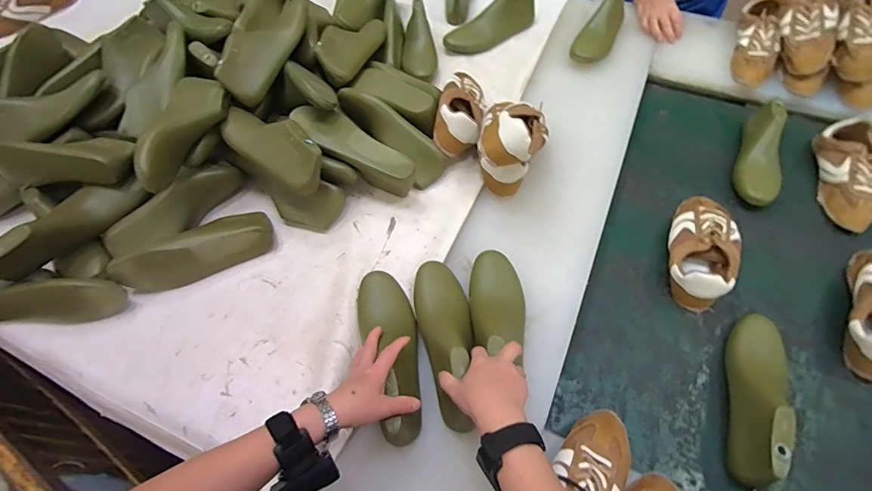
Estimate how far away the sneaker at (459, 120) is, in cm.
82.3
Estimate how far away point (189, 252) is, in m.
0.676
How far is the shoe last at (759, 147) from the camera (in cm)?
83.1
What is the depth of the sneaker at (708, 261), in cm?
73.7
